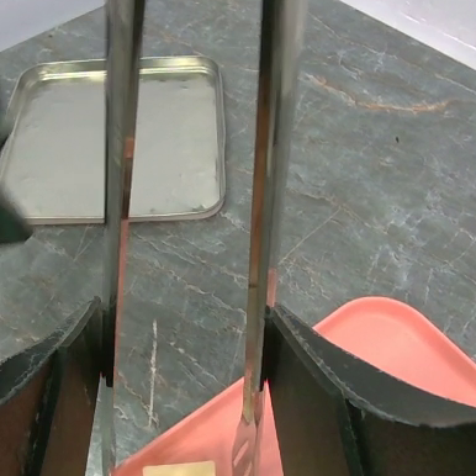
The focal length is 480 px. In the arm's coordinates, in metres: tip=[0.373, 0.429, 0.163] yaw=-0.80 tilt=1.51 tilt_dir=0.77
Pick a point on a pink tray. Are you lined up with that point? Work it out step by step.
Pink tray: at (377, 328)
Where the gripper would land, going straight down: (194, 442)
Gap right in the image ≈ 0.112 m
Gap up in the image ≈ 0.062 m
Image right, in the arm's axes = (cos(yaw), sin(yaw)) = (cos(-0.80), sin(-0.80)) = (0.697, -0.717)
Image up, in the arm's axes = (-sin(yaw), cos(yaw)) = (0.717, 0.697)
Move = gap right × image right + gap up × image up = 0.112 × (0.697, -0.717) + 0.062 × (0.717, 0.697) = (0.123, -0.037) m
Goal = tip + move = (0.373, 0.429) + (0.123, -0.037) = (0.496, 0.392) m
Length of the move = √(0.123² + (-0.037)²) = 0.128 m
Lined up (within 0.02 m)? 0.128 ≥ 0.02, so no
